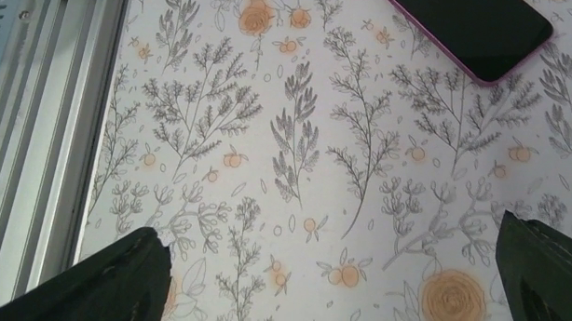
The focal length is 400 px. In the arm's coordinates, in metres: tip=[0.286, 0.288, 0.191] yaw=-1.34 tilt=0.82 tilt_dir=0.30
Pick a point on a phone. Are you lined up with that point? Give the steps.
Phone: pixel (480, 22)
Spot straight below the gripper: (366, 255)
Error right in the picture: about 0.088 m
Error up in the picture: about 0.161 m
Picture right, in the arm's axes = (cos(yaw), sin(yaw)) = (cos(-1.34), sin(-1.34)) = (0.229, -0.973)
Picture up, in the arm's axes = (-sin(yaw), cos(yaw)) = (0.973, 0.229)
Move = error right * picture right + error up * picture up = 0.088 * (0.229, -0.973) + 0.161 * (0.973, 0.229) = (0.177, -0.049) m
New position = tip + move = (0.286, 0.288) + (0.177, -0.049) = (0.463, 0.239) m
Length of the move = sqrt(0.177^2 + (-0.049)^2) = 0.184 m
Lined up (within 0.02 m)? 0.184 >= 0.02, so no
